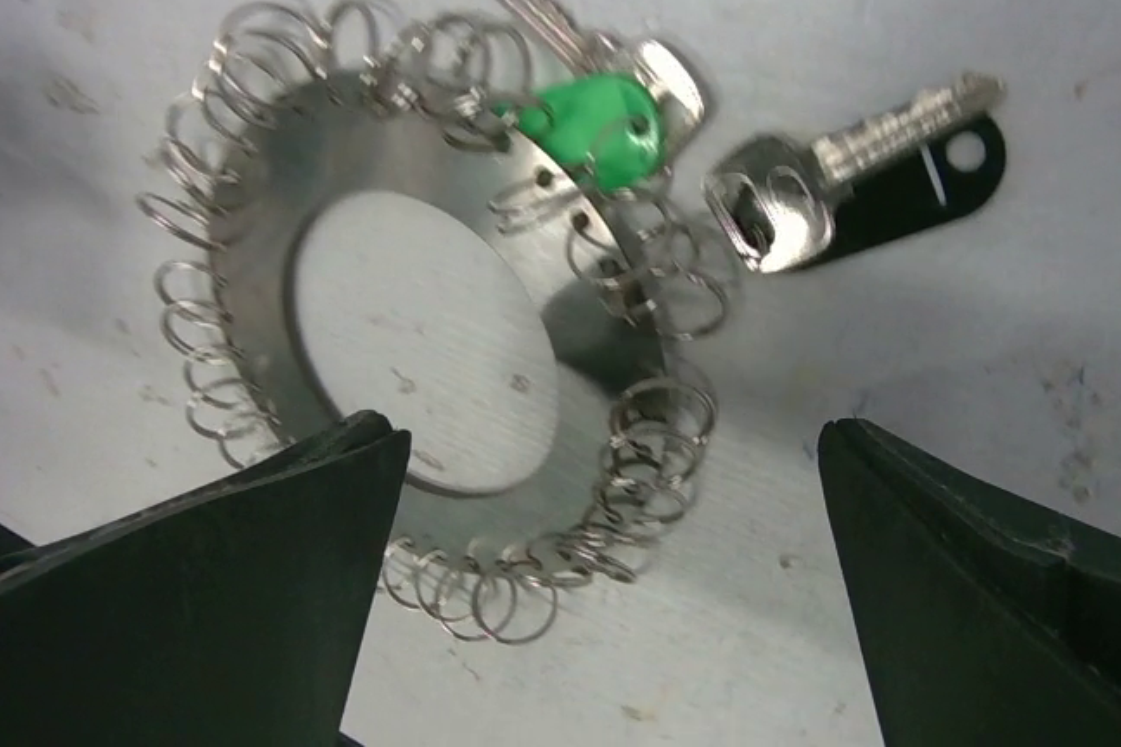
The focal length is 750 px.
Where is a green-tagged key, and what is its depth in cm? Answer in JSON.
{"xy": [595, 128], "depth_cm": 15.0}
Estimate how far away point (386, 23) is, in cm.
16.2
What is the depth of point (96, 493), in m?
0.30
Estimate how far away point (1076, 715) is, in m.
0.07
